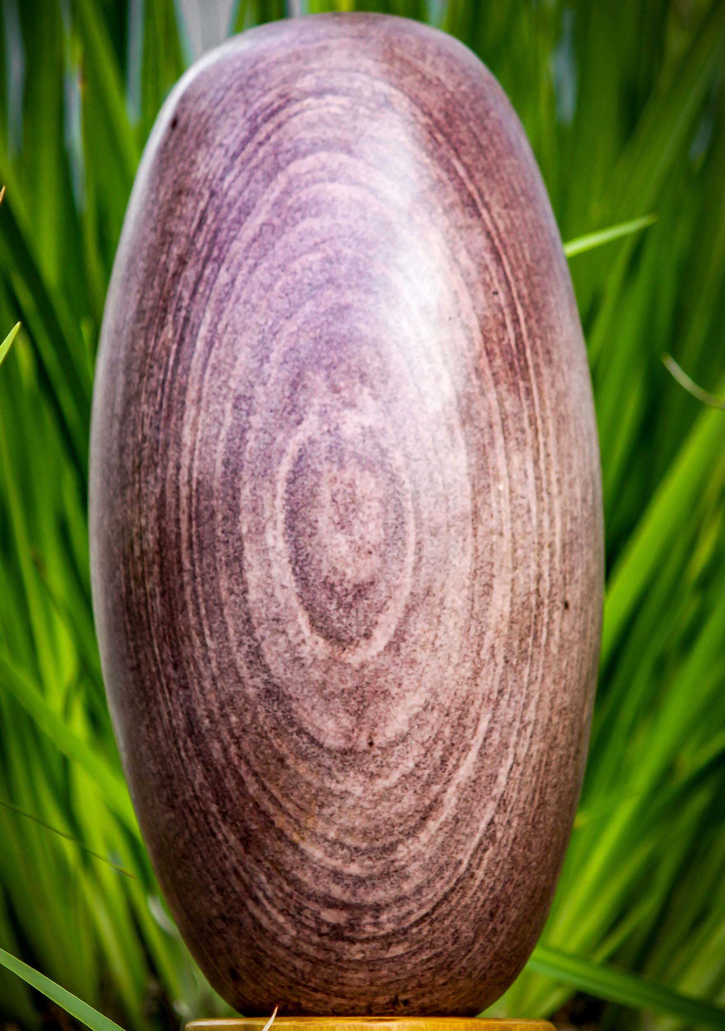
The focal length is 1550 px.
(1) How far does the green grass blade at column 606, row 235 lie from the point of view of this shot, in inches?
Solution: The green grass blade at column 606, row 235 has a depth from the camera of 20.5 in.
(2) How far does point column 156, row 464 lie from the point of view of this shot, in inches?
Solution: Point column 156, row 464 has a depth from the camera of 16.6 in.
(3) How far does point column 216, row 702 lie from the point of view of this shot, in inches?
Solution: Point column 216, row 702 has a depth from the camera of 16.2 in.
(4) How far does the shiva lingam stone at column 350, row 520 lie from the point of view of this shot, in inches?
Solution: The shiva lingam stone at column 350, row 520 has a depth from the camera of 15.9 in.
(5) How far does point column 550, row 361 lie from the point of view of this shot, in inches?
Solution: Point column 550, row 361 has a depth from the camera of 16.9 in.
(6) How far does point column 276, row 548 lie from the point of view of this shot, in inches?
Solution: Point column 276, row 548 has a depth from the camera of 15.9 in.
